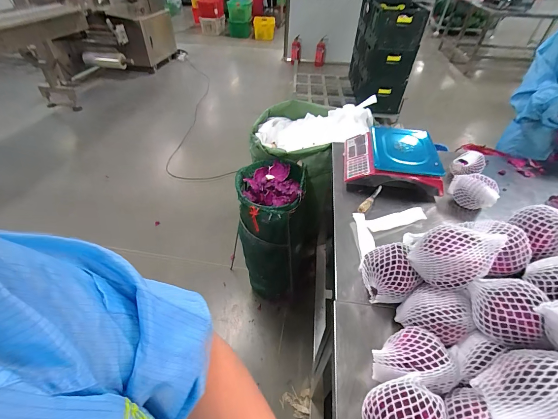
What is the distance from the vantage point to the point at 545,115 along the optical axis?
118.6 cm

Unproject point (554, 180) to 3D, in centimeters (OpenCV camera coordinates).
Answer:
(103.0, -10.3, 109.1)

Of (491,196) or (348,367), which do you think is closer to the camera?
(348,367)

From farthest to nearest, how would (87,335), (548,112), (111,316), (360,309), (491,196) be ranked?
(548,112) → (491,196) → (360,309) → (111,316) → (87,335)

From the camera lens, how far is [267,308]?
146.5cm

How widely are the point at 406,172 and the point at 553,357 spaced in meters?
0.646

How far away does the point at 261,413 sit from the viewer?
0.934 ft

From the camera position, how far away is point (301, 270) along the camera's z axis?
1.732m

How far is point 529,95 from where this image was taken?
4.208 feet

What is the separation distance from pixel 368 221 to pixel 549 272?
16.09 inches

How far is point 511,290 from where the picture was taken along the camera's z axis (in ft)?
1.650

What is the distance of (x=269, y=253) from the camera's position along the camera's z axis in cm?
128.9

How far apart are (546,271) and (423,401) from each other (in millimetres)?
365

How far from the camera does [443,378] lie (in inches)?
18.87

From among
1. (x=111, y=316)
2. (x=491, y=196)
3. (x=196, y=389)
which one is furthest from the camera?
(x=491, y=196)

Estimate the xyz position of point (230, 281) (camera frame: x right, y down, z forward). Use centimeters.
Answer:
(-28.1, 42.0, 160.0)

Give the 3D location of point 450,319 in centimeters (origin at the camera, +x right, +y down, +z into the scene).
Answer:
(32.6, 21.1, 53.4)

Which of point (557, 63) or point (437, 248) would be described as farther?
point (557, 63)

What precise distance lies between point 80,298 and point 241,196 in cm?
93.9

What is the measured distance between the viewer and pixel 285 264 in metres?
1.305

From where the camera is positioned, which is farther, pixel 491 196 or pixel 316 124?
pixel 316 124

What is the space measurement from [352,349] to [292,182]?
0.825 meters

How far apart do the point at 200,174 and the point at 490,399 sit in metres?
2.218
